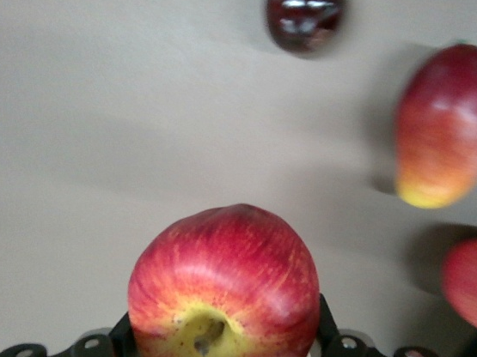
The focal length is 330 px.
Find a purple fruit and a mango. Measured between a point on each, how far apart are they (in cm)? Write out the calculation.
Purple fruit: pixel (305, 13), depth ~ 23.1 cm
Mango: pixel (445, 124), depth ~ 22.5 cm
Difference in the image plane ~ 12.3 cm
Depth difference = 23.1 - 22.5 = 0.6 cm
Straight-line distance = sqrt(difference in the image plane**2 + depth difference**2) = sqrt(12.3**2 + 0.6**2) = 12.3 cm
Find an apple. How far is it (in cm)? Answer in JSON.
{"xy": [224, 299], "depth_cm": 10.4}
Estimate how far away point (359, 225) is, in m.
0.315
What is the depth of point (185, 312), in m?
0.109
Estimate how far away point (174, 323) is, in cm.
11.0
